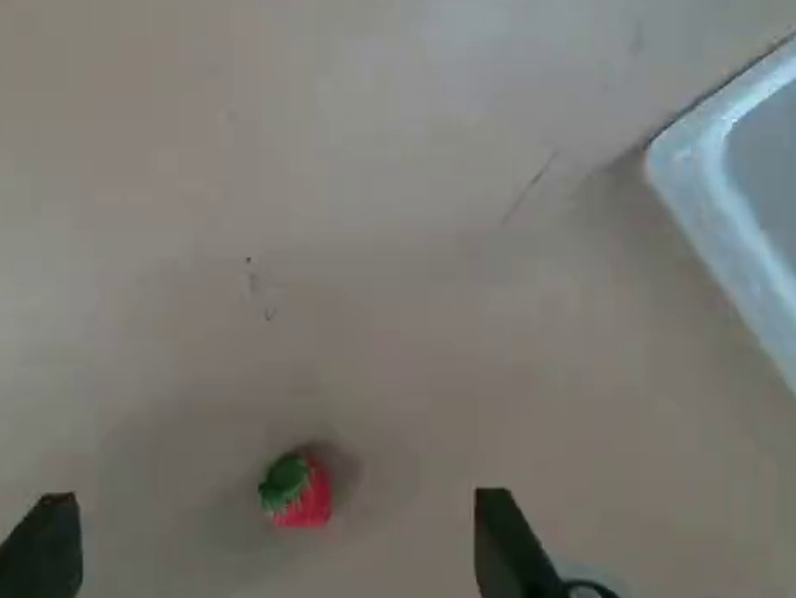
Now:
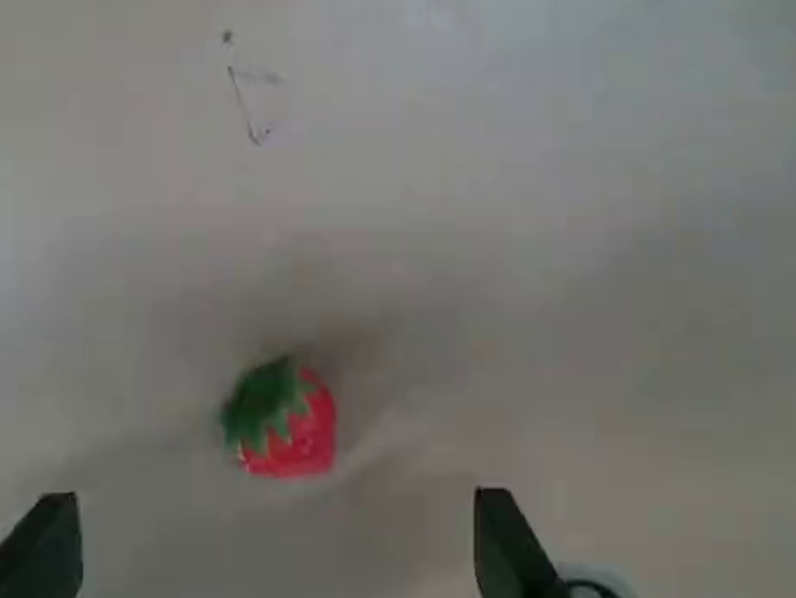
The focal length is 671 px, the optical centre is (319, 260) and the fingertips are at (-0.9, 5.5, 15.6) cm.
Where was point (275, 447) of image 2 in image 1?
[290, 509]
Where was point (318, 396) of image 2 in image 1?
[317, 475]
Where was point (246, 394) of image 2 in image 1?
[272, 477]
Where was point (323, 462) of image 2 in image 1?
[324, 521]
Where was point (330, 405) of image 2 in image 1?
[325, 483]
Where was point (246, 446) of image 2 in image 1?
[273, 509]
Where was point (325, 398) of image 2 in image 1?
[322, 477]
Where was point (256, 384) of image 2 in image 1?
[279, 470]
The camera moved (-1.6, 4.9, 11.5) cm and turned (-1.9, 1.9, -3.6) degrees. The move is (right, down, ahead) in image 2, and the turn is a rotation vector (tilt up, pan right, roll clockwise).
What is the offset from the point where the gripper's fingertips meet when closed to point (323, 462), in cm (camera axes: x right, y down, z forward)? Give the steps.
Match in image 1: (324, 521)
Lens distortion: small, but there's too little parallax to triangulate reliably
Depth ≈ 18.8 cm
Right of the camera = (x - centre x) × depth / focal length = (323 - 319) × 18.8 / 671 = 0.1 cm
Down from the camera = (y - centre y) × depth / focal length = (462 - 260) × 18.8 / 671 = 5.7 cm
From the fingertips = (right, down, depth) - fingertips = (0.1, 5.7, 18.8) - (-0.9, 5.5, 15.6) = (1.0, 0.2, 3.2) cm
Is that point where the fingertips would close? no
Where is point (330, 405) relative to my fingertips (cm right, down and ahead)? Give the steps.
Match in image 1: (325, 483)
Lens distortion: small
Corrected for the turn = (325, 483) rotated by (1.9, -1.9, 3.6) degrees = (290, 458)
Disparity in y = 458 - 405 = 53 px
Pixels from centre = 458 - 260 = 198 px
Depth = (focal length × move down - pixels from centre × move ahead) / disparity = (671 × 4.9 - 198 × 11.5) / 53 = (3287.9 - 2277) / 53 = 1010.9 / 53 = 19.1 cm
Right of the camera = (x - centre x) × depth / focal length = (330 - 319) × 19.1 / 671 = 0.3 cm
Down from the camera = (y - centre y) × depth / focal length = (405 - 260) × 19.1 / 671 = 4.1 cm
From the fingertips = (right, down, depth) - fingertips = (0.3, 4.1, 19.1) - (-0.9, 5.5, 15.6) = (1.2, -1.4, 3.5) cm
Is that point where the fingertips would close? no
